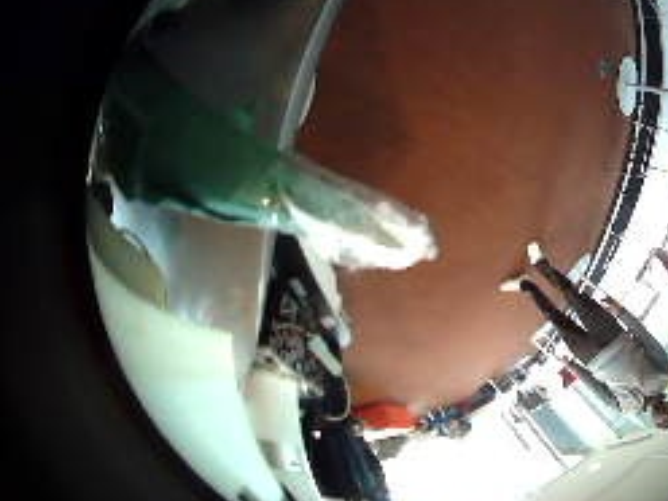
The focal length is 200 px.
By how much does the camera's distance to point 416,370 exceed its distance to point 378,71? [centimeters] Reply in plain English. The extra depth of point 416,370 over point 378,71 is 138.0 cm.
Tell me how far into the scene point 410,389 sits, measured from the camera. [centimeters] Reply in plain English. In camera coordinates, point 410,389 has a depth of 234.2 cm.
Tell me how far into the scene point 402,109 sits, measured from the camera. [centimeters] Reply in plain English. The range from the camera to point 402,109 is 69.0 cm.
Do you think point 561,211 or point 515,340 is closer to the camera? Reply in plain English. Out of point 561,211 and point 515,340, closest to the camera is point 561,211.
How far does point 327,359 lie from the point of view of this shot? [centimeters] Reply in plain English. The range from the camera to point 327,359 is 59.7 cm.
